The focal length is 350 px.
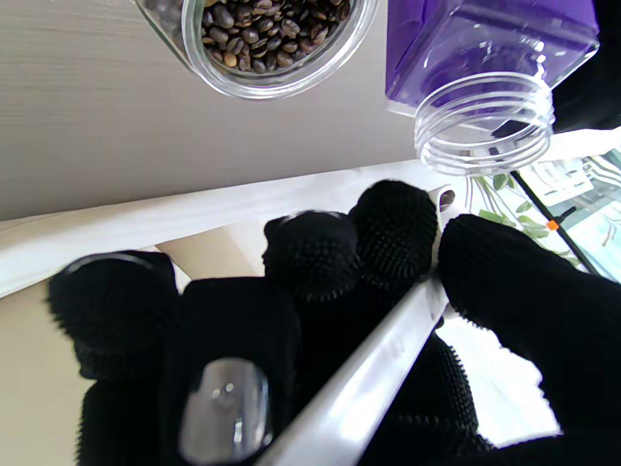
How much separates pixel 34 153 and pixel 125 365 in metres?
0.35

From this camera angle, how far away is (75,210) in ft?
1.34

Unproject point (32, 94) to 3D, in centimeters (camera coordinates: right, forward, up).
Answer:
(-22.4, 27.5, 11.1)

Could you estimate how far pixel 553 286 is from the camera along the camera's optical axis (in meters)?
0.07

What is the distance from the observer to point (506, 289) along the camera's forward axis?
7.2 centimetres

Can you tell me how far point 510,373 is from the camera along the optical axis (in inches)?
21.17

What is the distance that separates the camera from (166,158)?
41.4cm

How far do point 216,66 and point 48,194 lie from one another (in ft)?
1.05

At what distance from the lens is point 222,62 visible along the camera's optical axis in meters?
0.17

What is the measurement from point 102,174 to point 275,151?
0.23 meters

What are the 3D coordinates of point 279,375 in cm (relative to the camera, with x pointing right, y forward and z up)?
(-0.5, 5.8, -2.3)

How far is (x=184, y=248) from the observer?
1.462 ft

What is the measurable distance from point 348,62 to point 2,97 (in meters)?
0.34

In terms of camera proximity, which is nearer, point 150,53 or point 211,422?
point 211,422

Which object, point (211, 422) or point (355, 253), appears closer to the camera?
point (211, 422)

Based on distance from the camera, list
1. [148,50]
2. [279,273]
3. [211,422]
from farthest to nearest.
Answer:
[148,50] → [279,273] → [211,422]

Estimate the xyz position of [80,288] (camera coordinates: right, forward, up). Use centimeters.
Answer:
(-4.4, 6.6, -1.1)

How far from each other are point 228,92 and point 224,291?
0.484 ft

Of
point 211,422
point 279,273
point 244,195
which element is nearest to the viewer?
point 211,422

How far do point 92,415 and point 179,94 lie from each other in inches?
13.13

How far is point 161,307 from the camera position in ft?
0.23

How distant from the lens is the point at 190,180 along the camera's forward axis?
0.47 meters
